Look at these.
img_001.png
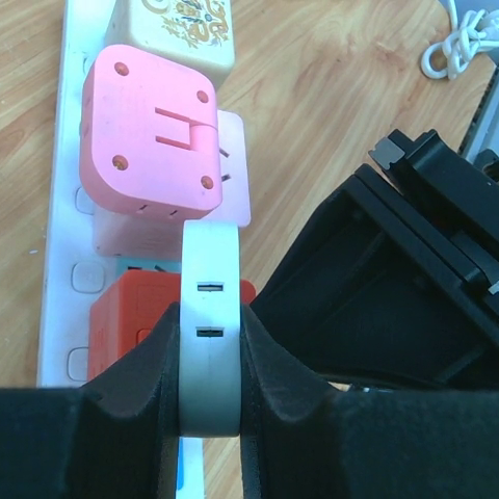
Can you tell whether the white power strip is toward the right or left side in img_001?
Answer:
left
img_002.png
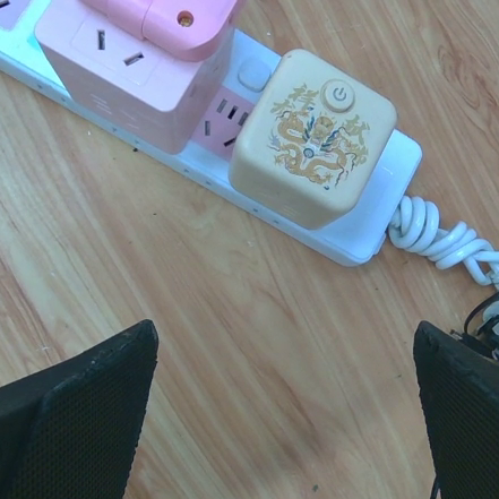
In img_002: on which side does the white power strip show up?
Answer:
right
